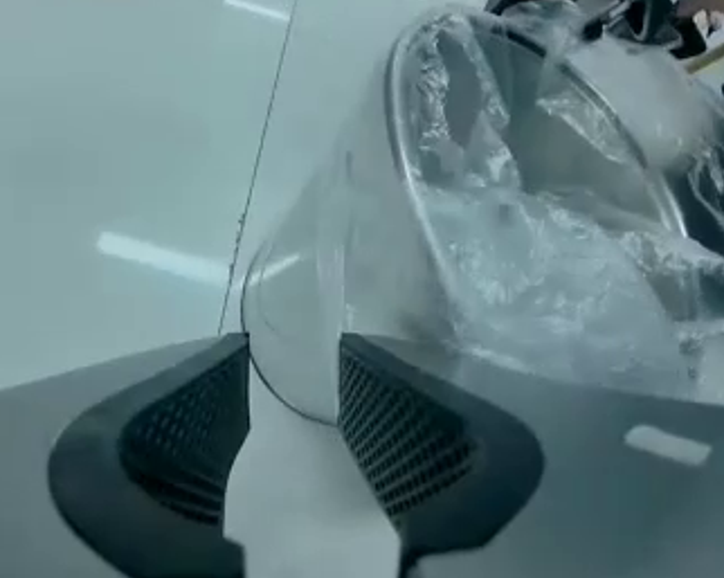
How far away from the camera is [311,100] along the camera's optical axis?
452mm

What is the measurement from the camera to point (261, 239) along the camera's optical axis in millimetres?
379

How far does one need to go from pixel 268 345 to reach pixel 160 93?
354mm

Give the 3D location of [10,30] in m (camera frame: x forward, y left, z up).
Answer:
(0.231, 0.521, 0.345)

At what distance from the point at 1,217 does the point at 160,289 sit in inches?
7.97

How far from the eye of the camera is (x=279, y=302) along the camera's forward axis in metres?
0.377

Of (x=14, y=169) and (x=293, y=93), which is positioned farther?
(x=293, y=93)

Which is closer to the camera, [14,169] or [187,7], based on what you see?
[14,169]

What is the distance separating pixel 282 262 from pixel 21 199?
311 mm

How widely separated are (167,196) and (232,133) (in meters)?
0.125

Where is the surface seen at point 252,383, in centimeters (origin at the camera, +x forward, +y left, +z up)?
(34.7, 10.7, -10.0)

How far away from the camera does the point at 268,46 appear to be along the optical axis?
439 mm

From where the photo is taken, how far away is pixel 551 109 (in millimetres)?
219

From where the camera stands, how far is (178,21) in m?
0.369

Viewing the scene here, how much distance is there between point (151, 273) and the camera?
1.034 feet

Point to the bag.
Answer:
(554,275)

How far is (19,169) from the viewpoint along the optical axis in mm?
248

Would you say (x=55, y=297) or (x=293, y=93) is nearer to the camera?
(x=55, y=297)
